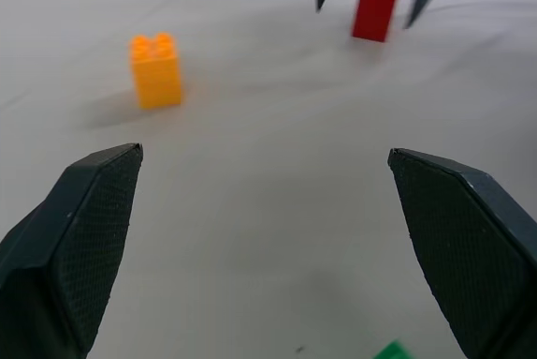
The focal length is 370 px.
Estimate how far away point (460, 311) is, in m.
0.070
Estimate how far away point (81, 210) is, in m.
0.065
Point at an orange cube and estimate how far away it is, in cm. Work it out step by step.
Location: (153, 56)
Opposite edges: (151, 40), (160, 106)
Apparent size = sqrt((160 - 151)^2 + (106 - 40)^2) = 67 px
Real size ≈ 4.7 cm
Depth = focal length * real size / apparent size = 370 * 4.7 / 67 = 26.0 cm
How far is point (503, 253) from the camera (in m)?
0.061
